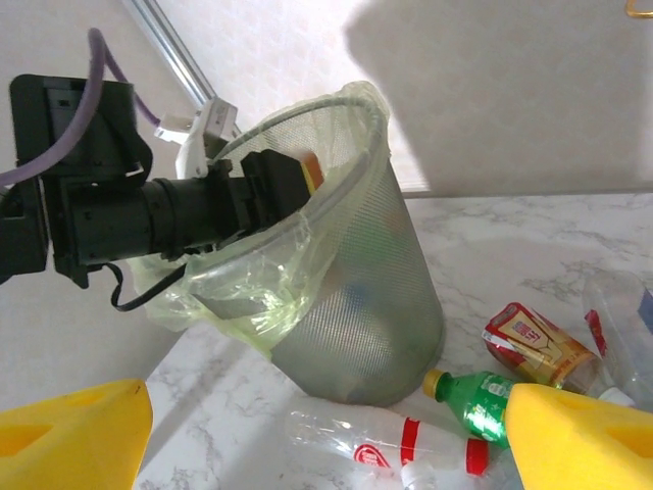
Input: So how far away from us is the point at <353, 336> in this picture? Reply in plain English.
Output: It's about 36.2 cm away.
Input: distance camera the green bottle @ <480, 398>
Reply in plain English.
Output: I'd estimate 36.0 cm.
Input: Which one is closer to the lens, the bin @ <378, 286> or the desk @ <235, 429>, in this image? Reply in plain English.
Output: Closer: the bin
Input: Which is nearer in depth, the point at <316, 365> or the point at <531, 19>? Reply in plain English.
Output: Looks like the point at <316, 365>.
